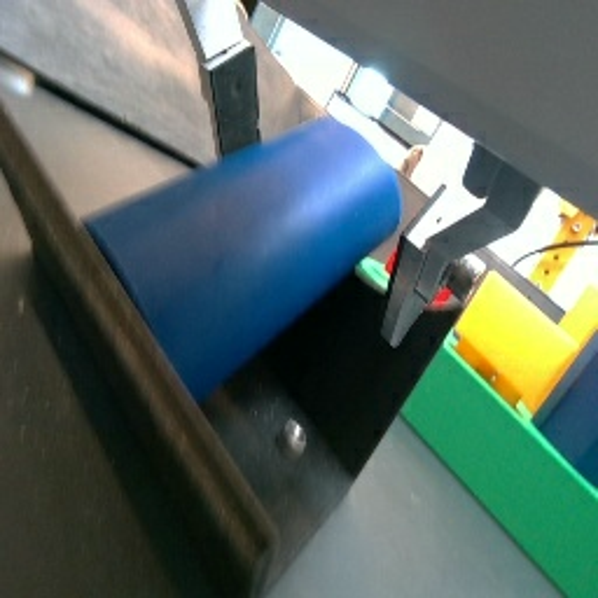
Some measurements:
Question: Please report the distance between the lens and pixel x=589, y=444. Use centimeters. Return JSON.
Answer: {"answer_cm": 23.8}

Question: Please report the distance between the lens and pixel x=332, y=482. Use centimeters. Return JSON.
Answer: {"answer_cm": 13.9}

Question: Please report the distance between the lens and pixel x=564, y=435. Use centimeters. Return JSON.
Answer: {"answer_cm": 24.7}

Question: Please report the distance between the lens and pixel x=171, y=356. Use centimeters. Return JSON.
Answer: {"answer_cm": 8.6}

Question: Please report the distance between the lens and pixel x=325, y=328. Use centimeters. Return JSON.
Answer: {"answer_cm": 15.6}

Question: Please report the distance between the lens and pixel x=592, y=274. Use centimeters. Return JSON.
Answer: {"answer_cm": 240.6}

